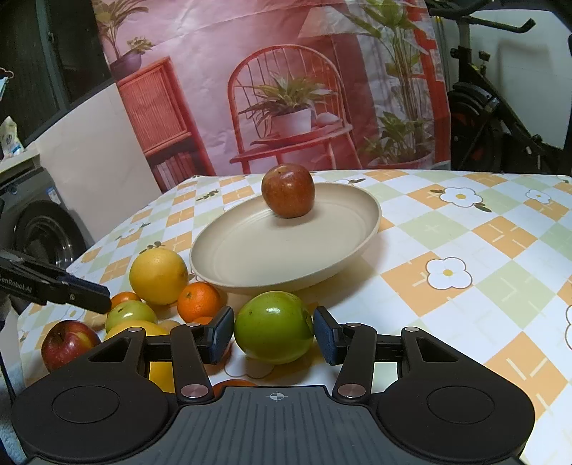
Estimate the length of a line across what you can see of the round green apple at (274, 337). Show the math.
Actual size: about 3.9 cm
Edge pixels: (269, 291), (277, 364)
Size in pixels = sqrt((277 - 269)^2 + (364 - 291)^2) = 73 px
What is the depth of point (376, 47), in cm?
72.7
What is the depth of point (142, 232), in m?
0.454
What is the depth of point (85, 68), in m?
0.899
